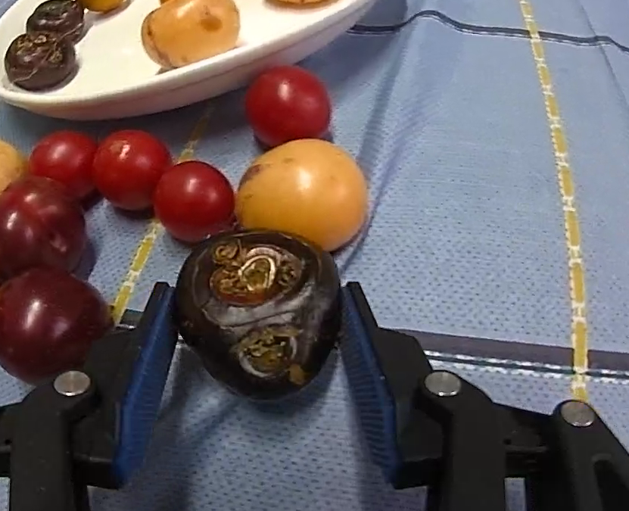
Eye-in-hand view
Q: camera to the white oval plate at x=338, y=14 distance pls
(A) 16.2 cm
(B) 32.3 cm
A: (A) 16.2 cm
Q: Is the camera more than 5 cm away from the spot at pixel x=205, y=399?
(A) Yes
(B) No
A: (A) Yes
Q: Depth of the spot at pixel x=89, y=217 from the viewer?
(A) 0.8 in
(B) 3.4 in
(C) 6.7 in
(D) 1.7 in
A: (C) 6.7 in
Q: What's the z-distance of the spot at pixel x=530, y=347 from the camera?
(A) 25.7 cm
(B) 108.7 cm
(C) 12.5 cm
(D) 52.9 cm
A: (C) 12.5 cm
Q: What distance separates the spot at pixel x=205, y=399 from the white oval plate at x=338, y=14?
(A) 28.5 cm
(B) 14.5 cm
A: (B) 14.5 cm
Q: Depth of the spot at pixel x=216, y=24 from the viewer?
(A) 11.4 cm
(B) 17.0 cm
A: (B) 17.0 cm
